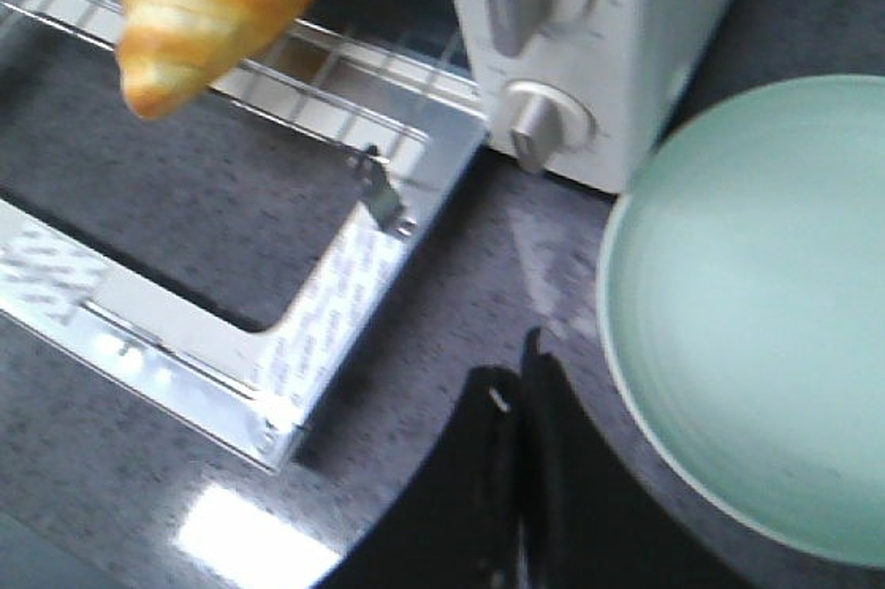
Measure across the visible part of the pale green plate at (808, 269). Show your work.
True size ≈ 18.5 cm
Opposite edges: (805, 79), (805, 550)
Size in pixels = 550 − 79 = 471 px
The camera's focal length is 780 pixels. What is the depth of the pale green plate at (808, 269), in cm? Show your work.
Depth = focal length × true size / size in pixels = 780 × 18.5 / 471 = 30.6 cm
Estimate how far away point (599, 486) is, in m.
0.080
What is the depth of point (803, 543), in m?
0.262
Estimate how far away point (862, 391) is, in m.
0.303
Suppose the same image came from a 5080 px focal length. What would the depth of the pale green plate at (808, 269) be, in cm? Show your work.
Depth = focal length × true size / size in pixels = 5080 × 18.5 / 471 = 199.5 cm
